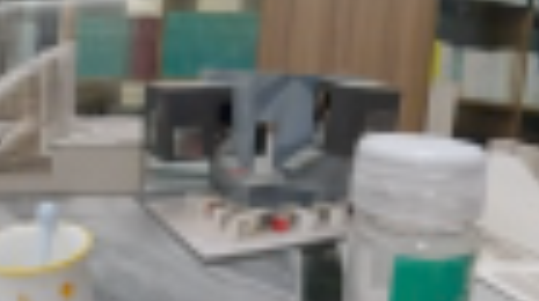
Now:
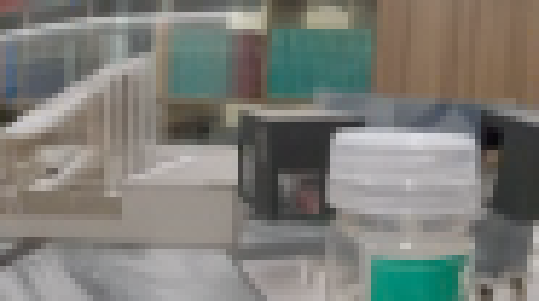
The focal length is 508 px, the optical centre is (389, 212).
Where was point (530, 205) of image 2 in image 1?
[349, 146]
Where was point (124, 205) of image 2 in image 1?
[54, 163]
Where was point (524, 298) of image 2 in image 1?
[355, 219]
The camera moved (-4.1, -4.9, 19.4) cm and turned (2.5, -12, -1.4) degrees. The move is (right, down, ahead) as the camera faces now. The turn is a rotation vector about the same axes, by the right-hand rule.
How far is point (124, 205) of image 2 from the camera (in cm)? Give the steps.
In image 1: (54, 163)
Lens distortion: too large to triangulate
Estimated depth: about 60.7 cm
